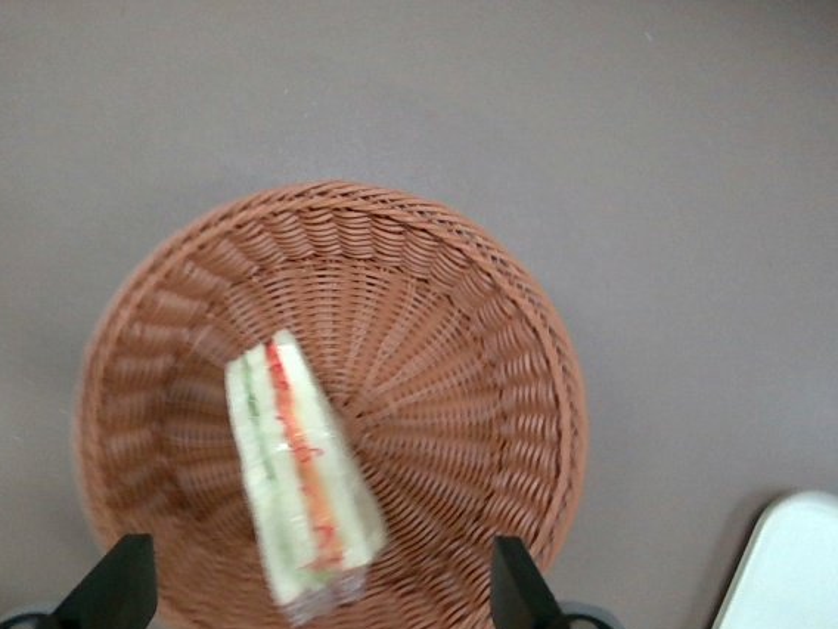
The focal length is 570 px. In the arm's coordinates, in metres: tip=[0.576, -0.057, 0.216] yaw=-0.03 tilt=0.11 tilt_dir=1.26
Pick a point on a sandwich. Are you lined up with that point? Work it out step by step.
Sandwich: at (300, 473)
Going straight down, the gripper lands at: (337, 447)
Gap right in the picture ~ -0.018 m
Gap up in the picture ~ -0.011 m
Picture right, in the arm's axes = (cos(yaw), sin(yaw)) = (cos(-0.03), sin(-0.03)) = (1.000, -0.030)
Picture up, in the arm's axes = (-sin(yaw), cos(yaw)) = (0.030, 1.000)
Move = gap right * picture right + gap up * picture up = -0.018 * (1.000, -0.030) + (-0.011) * (0.030, 1.000) = (-0.018, -0.010) m
New position = tip + move = (0.576, -0.057) + (-0.018, -0.010) = (0.558, -0.067) m
Length of the move = sqrt((-0.018)**2 + (-0.010)**2) = 0.021 m
Lined up (within 0.02 m)? 0.021 >= 0.02, so no
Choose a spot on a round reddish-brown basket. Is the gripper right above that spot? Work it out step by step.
Round reddish-brown basket: at (484, 369)
Going straight down, the gripper lands at: (337, 447)
Gap right in the picture ~ 0.093 m
Gap up in the picture ~ 0.035 m
Picture right, in the arm's axes = (cos(yaw), sin(yaw)) = (cos(-0.03), sin(-0.03)) = (1.000, -0.030)
Picture up, in the arm's axes = (-sin(yaw), cos(yaw)) = (0.030, 1.000)
Move = gap right * picture right + gap up * picture up = 0.093 * (1.000, -0.030) + 0.035 * (0.030, 1.000) = (0.094, 0.032) m
New position = tip + move = (0.576, -0.057) + (0.094, 0.032) = (0.670, -0.025) m
Length of the move = sqrt(0.094**2 + 0.032**2) = 0.099 m
Lined up (within 0.02 m)? 0.099 >= 0.02, so no
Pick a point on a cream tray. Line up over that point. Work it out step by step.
Cream tray: at (794, 591)
Going straight down, the gripper lands at: (337, 447)
Gap right in the picture ~ 0.316 m
Gap up in the picture ~ -0.125 m
Picture right, in the arm's axes = (cos(yaw), sin(yaw)) = (cos(-0.03), sin(-0.03)) = (1.000, -0.030)
Picture up, in the arm's axes = (-sin(yaw), cos(yaw)) = (0.030, 1.000)
Move = gap right * picture right + gap up * picture up = 0.316 * (1.000, -0.030) + (-0.125) * (0.030, 1.000) = (0.312, -0.134) m
New position = tip + move = (0.576, -0.057) + (0.312, -0.134) = (0.888, -0.191) m
Length of the move = sqrt(0.312**2 + (-0.134)**2) = 0.340 m
Lined up already (within 0.02 m)? 0.340 >= 0.02, so no
